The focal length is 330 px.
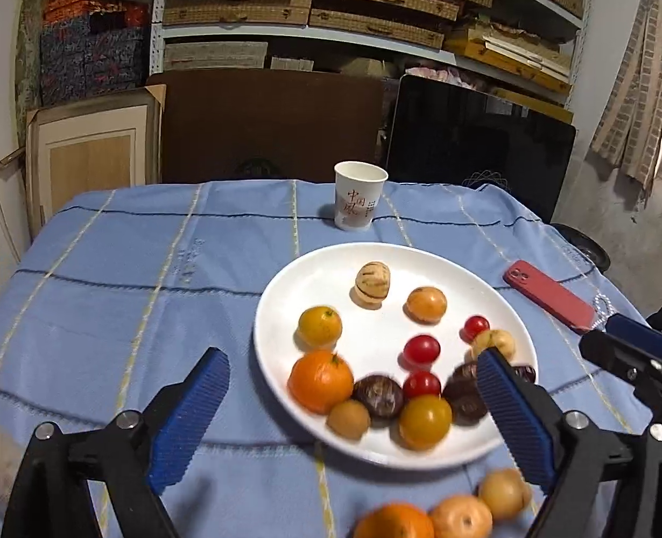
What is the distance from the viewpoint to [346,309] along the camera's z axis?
325 millimetres

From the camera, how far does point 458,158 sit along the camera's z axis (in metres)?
1.228

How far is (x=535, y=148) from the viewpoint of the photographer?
125.1 centimetres

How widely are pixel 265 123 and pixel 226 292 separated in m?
0.959

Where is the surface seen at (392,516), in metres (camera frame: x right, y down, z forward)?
(0.032, 0.140, 0.146)

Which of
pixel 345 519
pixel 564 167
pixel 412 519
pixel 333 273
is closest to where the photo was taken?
pixel 412 519

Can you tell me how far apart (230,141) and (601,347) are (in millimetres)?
1213

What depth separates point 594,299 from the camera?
1.265ft

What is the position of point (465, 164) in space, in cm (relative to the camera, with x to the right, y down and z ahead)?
(55.3, -43.4, 124.4)

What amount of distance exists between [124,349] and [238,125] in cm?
103.0

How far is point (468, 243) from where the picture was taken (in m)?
0.481

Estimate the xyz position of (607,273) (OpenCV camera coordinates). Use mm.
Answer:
(1346, 29, 1199)

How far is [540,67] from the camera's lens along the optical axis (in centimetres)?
107.4

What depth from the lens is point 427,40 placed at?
1.025m

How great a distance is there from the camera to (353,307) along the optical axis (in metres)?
0.329

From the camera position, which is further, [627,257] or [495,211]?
[627,257]

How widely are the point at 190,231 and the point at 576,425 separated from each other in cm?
44.2

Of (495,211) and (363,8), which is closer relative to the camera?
(495,211)

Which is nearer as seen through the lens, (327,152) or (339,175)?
(339,175)

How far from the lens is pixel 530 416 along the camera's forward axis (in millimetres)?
70

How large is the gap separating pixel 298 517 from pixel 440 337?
21.2 centimetres

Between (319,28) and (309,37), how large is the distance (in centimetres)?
5.2

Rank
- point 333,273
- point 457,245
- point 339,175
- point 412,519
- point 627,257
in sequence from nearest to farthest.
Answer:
1. point 412,519
2. point 333,273
3. point 339,175
4. point 457,245
5. point 627,257
